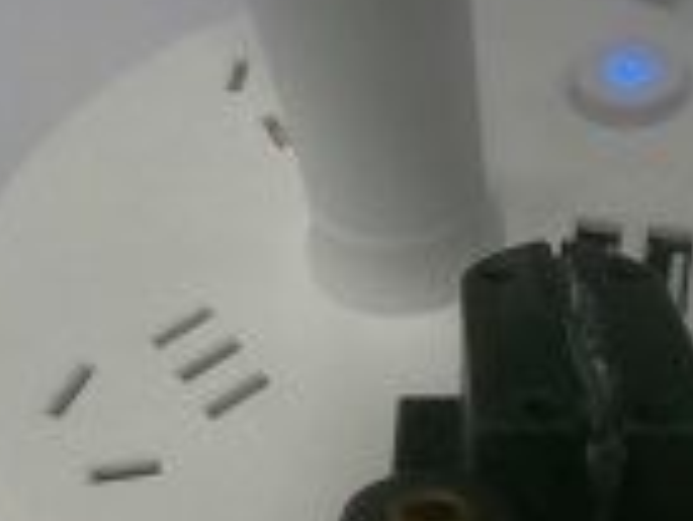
- the lit blue button depth (from camera): 145 millimetres.
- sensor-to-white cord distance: No white cord visible.
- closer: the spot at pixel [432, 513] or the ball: Ball not found.
